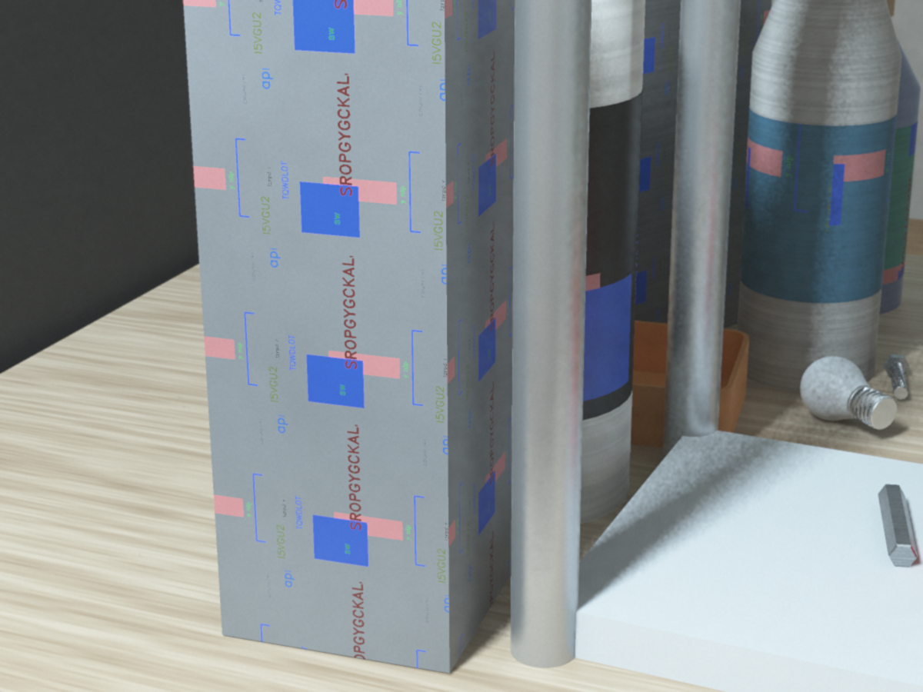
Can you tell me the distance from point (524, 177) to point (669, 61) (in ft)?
0.894

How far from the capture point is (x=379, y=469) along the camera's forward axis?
1.620ft

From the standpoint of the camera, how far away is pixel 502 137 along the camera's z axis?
504mm

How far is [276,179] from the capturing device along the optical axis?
472mm

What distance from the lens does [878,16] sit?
26.64 inches

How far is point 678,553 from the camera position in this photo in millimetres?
549

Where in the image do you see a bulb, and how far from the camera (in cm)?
[844,394], 67.3 cm

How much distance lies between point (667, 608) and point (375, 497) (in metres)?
0.096

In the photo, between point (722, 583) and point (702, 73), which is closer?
point (722, 583)

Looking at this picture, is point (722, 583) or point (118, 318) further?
point (118, 318)

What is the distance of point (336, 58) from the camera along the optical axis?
0.455 metres

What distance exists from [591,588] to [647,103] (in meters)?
0.259

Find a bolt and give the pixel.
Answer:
(898,374)

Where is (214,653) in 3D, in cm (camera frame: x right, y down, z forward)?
(-7.6, 9.4, 52.3)

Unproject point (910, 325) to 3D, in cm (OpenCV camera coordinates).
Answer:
(21.0, -1.0, 79.7)

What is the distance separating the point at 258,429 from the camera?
50.2cm

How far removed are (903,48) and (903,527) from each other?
10.203 feet

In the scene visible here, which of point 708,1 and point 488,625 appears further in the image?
point 708,1

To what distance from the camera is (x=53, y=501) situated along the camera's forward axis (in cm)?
62.4
